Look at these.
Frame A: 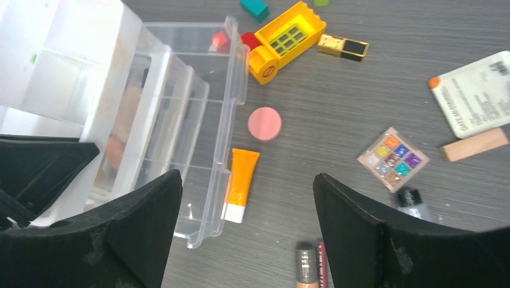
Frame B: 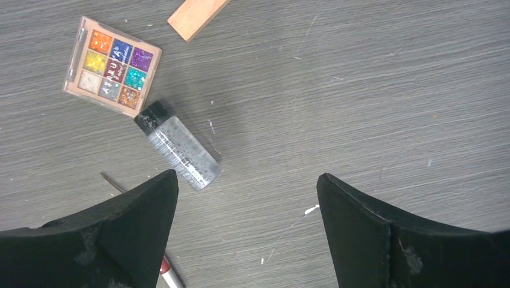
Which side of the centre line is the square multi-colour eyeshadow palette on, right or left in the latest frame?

Left

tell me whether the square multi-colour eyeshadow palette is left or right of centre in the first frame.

Right

